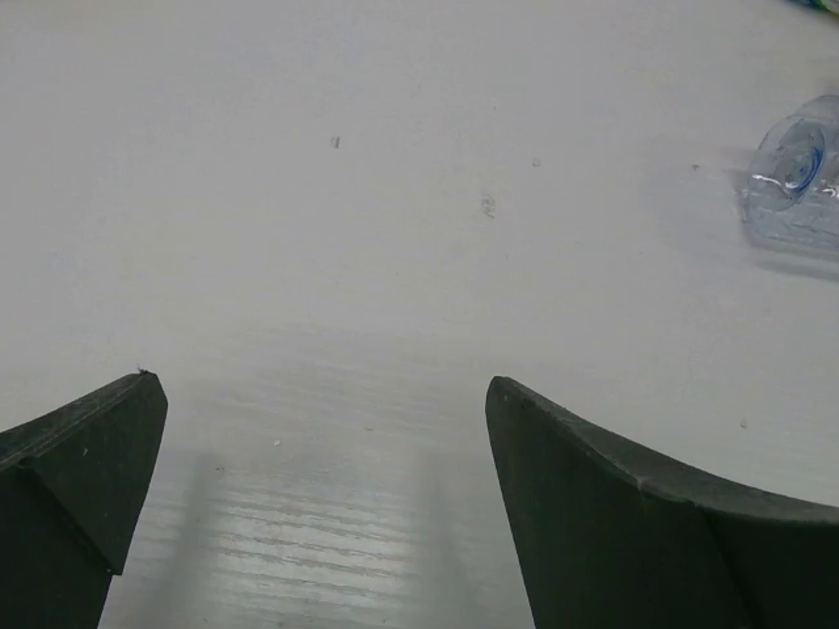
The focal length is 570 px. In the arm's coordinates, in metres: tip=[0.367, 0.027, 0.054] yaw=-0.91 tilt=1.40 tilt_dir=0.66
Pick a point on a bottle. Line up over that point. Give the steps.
Bottle: at (817, 184)
Going straight down, the gripper lands at: (323, 442)
Error right in the image ≈ 0.180 m
Error up in the image ≈ 0.090 m
Image right, in the arm's axes = (cos(yaw), sin(yaw)) = (cos(-0.91), sin(-0.91)) = (0.614, -0.790)
Image up, in the arm's axes = (-sin(yaw), cos(yaw)) = (0.790, 0.614)
Move = error right × image right + error up × image up = 0.180 × (0.614, -0.790) + 0.090 × (0.790, 0.614) = (0.182, -0.087) m
Goal = tip + move = (0.367, 0.027) + (0.182, -0.087) = (0.549, -0.060) m
Distance to move = √(0.182² + (-0.087)²) = 0.202 m
Lined up already (within 0.02 m)? 0.202 ≥ 0.02, so no
